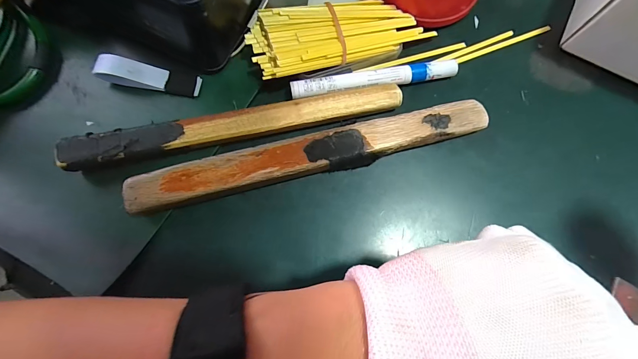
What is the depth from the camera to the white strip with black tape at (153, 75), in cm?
25.3
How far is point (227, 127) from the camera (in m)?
0.232
